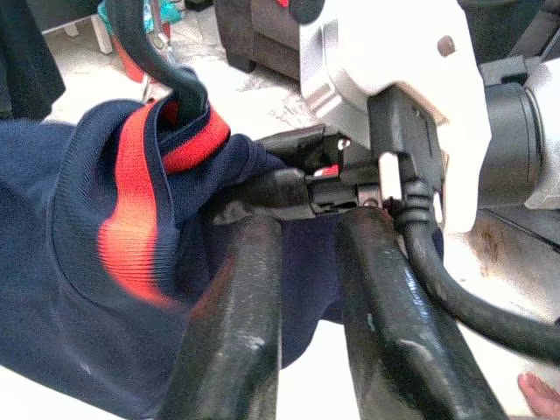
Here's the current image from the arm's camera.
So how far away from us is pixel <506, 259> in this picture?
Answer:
96.0 cm
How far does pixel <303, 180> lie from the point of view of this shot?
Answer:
14.6 cm
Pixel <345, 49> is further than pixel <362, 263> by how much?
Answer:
2.2 cm
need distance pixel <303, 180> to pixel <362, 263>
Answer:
8.1 cm
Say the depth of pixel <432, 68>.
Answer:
9.4 cm
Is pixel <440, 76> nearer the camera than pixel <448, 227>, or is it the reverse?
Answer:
pixel <440, 76>
